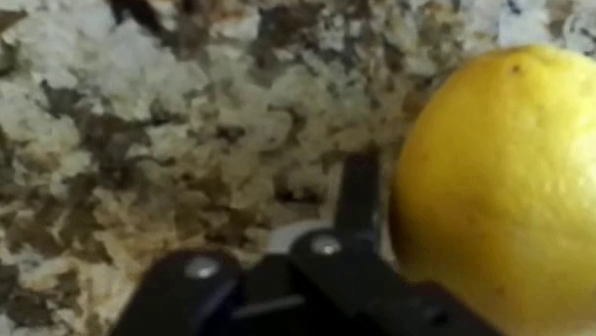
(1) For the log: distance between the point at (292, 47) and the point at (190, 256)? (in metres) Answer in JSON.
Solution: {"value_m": 0.06}
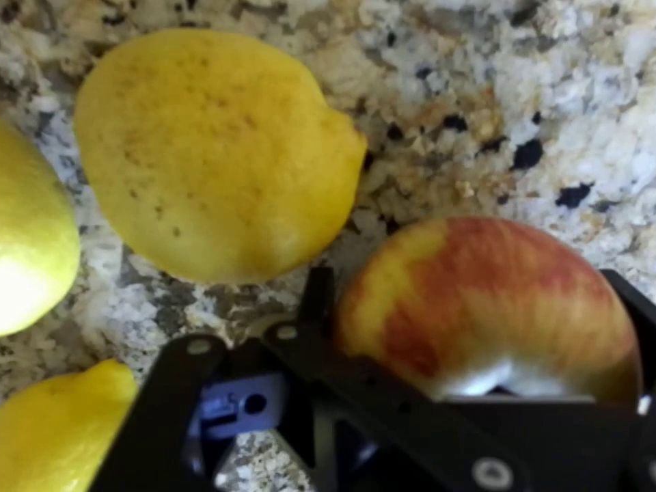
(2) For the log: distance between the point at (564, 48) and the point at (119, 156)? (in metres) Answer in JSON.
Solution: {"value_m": 0.13}
